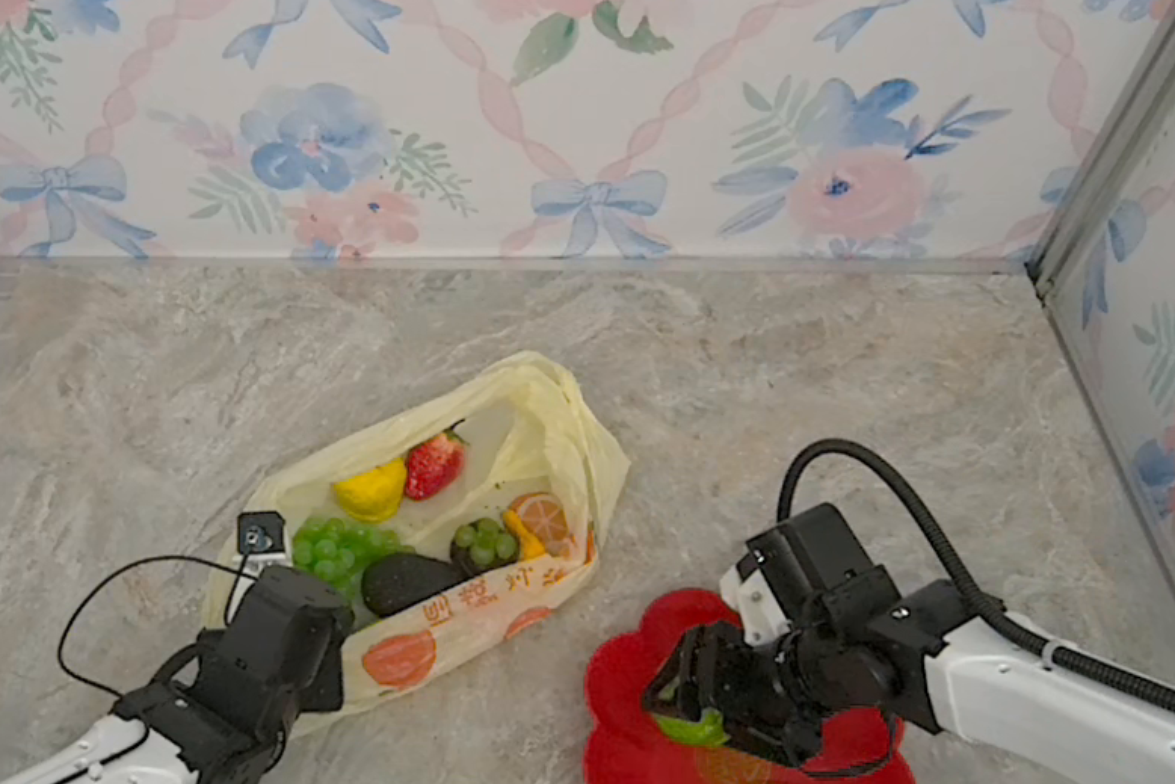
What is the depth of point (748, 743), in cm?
80.1
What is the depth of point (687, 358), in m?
1.153
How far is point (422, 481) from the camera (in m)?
1.027
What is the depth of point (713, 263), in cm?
125.5
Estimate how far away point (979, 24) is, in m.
1.043
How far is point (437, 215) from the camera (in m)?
1.215
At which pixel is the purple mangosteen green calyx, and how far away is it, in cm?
(482, 544), 94.9 cm
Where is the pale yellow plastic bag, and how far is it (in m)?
(437, 533), 1.018 m
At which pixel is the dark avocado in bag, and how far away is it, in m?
(391, 582), 0.935 m
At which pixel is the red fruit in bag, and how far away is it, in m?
(432, 466), 1.020 m
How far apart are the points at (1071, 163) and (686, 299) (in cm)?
41.4
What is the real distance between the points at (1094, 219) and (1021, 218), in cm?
6.9
